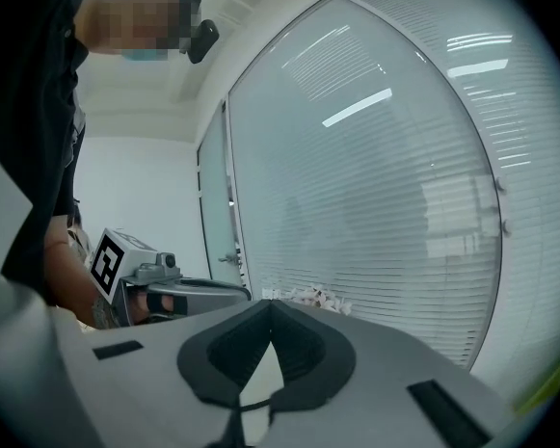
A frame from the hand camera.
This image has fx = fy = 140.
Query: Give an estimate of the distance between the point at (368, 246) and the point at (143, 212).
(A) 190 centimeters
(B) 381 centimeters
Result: A
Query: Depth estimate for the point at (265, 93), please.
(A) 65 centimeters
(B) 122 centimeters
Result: A
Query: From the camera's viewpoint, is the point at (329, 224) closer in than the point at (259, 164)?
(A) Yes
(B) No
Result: A
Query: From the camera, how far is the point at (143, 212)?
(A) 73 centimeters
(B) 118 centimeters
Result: B
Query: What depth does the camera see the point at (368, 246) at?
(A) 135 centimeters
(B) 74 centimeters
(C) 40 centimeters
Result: C
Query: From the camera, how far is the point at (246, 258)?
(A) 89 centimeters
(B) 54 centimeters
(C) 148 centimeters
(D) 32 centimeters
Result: A
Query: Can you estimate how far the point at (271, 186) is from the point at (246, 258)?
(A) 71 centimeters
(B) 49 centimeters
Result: B
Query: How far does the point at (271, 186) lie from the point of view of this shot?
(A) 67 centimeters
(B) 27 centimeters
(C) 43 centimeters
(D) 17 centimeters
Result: A
